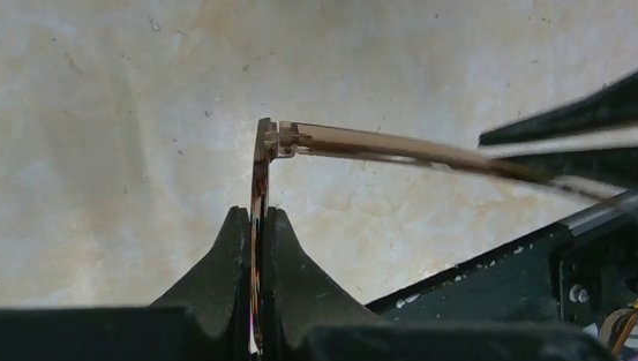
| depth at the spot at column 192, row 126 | 0.23 m |
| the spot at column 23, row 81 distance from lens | 0.19 m |
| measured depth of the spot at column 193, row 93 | 0.23 m |
